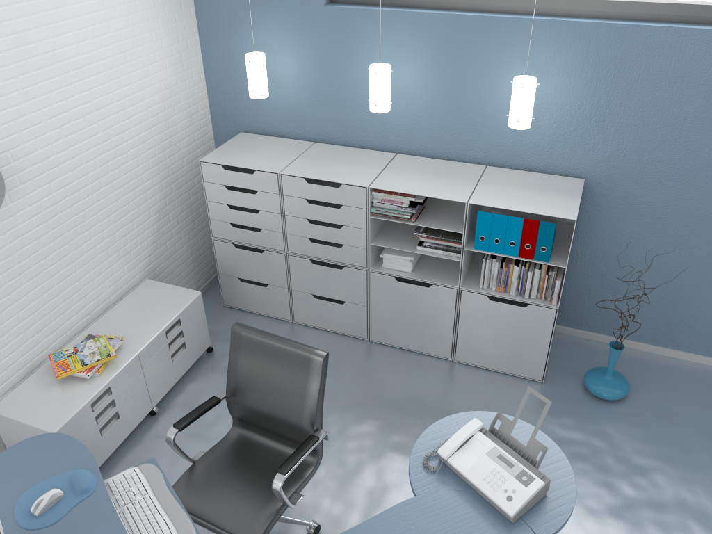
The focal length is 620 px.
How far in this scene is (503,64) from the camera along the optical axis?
3455 millimetres

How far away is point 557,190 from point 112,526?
8.94 ft

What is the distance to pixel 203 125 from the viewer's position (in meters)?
4.32

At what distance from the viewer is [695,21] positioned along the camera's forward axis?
3.10m

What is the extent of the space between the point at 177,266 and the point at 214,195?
26.4 inches

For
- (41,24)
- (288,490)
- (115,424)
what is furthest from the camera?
(115,424)

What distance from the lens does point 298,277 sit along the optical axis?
162 inches

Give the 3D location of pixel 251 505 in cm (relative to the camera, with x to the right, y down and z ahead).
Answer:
(-44, 100, 259)

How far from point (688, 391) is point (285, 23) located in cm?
333

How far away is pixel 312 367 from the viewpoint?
8.68 ft

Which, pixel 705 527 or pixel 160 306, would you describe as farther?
pixel 160 306

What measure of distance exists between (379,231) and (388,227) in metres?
0.07

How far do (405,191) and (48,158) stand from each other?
1880mm

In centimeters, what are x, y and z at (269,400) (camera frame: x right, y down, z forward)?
(-39, 60, 278)

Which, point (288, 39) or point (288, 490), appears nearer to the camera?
point (288, 490)

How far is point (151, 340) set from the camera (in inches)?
136

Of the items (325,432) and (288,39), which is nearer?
(325,432)

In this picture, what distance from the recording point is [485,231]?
11.2ft

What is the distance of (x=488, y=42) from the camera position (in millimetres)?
3424

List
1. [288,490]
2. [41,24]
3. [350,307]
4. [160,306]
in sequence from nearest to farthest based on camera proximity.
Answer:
[288,490] < [41,24] < [160,306] < [350,307]

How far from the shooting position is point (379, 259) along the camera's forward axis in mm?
3935

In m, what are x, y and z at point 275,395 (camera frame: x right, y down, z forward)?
(-0.36, 0.58, 2.76)

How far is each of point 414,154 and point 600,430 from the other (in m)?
1.98
